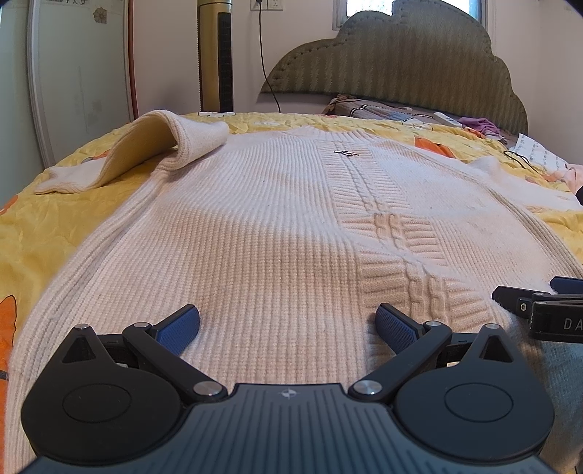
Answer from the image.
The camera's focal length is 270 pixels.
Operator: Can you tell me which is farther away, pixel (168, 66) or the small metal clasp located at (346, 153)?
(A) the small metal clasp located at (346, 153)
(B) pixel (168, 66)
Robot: B
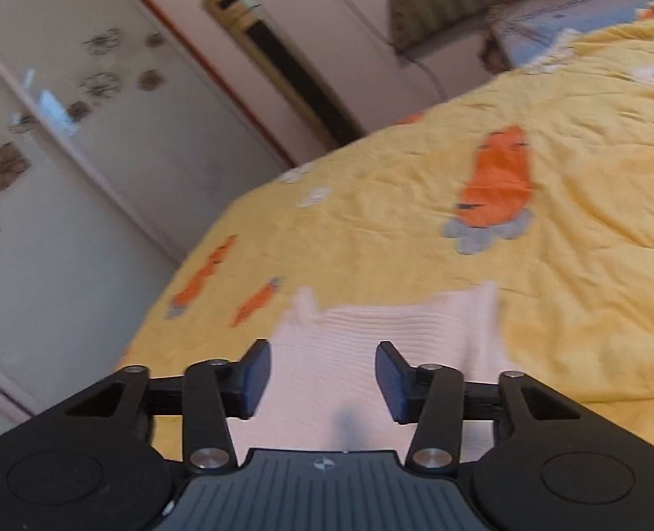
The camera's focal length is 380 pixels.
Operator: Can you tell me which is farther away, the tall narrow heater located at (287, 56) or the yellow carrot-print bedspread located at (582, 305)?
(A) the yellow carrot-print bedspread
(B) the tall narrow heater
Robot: B
